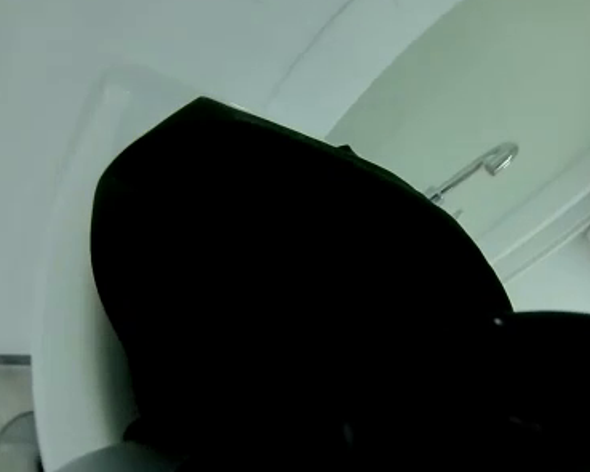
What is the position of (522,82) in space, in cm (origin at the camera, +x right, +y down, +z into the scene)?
(57.8, -46.9, 44.4)

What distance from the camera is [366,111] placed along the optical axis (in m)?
0.466

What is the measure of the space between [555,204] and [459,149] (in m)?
1.170

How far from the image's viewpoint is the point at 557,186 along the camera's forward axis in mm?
979

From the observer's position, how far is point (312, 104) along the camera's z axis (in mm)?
296

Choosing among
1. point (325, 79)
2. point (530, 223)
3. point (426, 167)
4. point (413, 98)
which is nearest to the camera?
point (325, 79)

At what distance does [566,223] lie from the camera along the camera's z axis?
4.613 ft

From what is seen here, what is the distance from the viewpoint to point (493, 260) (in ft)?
4.128

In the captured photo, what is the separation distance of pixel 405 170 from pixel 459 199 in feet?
1.346

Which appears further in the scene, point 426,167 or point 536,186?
point 536,186

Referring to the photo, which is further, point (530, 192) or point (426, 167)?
point (530, 192)

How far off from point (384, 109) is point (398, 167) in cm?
18.8

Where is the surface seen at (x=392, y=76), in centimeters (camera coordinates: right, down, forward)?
(16.9, -31.8, 41.4)

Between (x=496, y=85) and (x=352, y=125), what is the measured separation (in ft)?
1.364

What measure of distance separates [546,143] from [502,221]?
704 mm

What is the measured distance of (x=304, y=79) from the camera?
0.268 metres

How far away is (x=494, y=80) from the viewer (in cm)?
44.0

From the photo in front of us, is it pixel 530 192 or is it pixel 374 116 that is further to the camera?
pixel 530 192

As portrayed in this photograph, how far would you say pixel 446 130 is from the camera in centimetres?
54.6

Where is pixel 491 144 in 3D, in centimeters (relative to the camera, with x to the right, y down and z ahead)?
(61.9, -33.6, 62.5)

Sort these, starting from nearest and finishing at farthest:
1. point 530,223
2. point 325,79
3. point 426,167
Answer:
point 325,79, point 426,167, point 530,223

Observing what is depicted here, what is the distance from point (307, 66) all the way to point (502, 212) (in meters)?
1.456

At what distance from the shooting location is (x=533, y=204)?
109.0 cm
